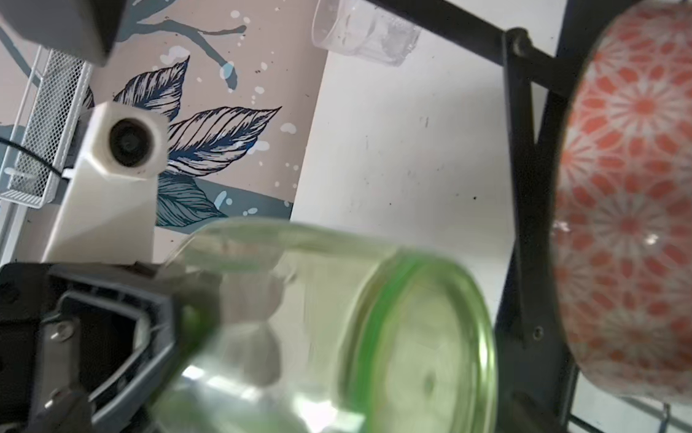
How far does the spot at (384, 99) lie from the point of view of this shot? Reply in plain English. Its depth is about 44.7 cm.
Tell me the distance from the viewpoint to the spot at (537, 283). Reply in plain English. I'd estimate 18.0 cm.
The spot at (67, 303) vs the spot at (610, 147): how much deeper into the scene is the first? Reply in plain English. Just about 4.6 cm.
